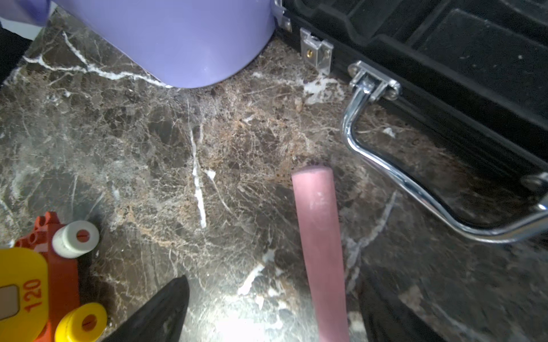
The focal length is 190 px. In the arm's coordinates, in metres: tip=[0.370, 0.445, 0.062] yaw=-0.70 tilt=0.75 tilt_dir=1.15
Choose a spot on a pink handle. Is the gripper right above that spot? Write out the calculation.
Pink handle: pixel (312, 179)
Going straight down, the gripper lands at: (287, 268)
Offset right in the image ≈ 0.021 m
Offset up in the image ≈ 0.051 m
Image right, in the arm's axes = (cos(yaw), sin(yaw)) = (cos(-0.70), sin(-0.70)) = (0.765, -0.644)
Image up, in the arm's axes = (-sin(yaw), cos(yaw)) = (0.644, 0.765)
Move = offset right * image right + offset up * image up = 0.021 * (0.765, -0.644) + 0.051 * (0.644, 0.765) = (0.049, 0.025) m
Goal = tip + move = (0.370, 0.445) + (0.049, 0.025) = (0.419, 0.470) m
Length of the move = sqrt(0.049^2 + 0.025^2) = 0.055 m
Lined up (within 0.02 m)? 0.055 >= 0.02, so no
